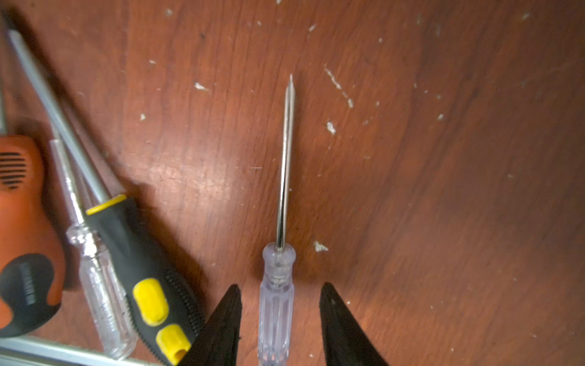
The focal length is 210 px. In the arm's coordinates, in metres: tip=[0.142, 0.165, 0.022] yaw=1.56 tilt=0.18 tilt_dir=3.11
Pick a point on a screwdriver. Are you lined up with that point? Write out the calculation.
Screwdriver: at (277, 287)
Where the gripper would land: (279, 283)
Gap right in the picture: about -0.001 m
Gap up in the picture: about -0.002 m
Picture right, in the arm's axes = (cos(yaw), sin(yaw)) = (cos(1.56), sin(1.56)) = (0.011, 1.000)
Picture up, in the arm's axes = (-sin(yaw), cos(yaw)) = (-1.000, 0.011)
Move = gap right * picture right + gap up * picture up = -0.001 * (0.011, 1.000) + (-0.002) * (-1.000, 0.011) = (0.002, -0.001) m
Target = tip + move = (0.142, 0.165) + (0.002, -0.001) = (0.144, 0.164) m
Distance to move = sqrt(0.002^2 + (-0.001)^2) = 0.002 m
Lined up (within 0.02 m)? 0.002 < 0.02, so yes
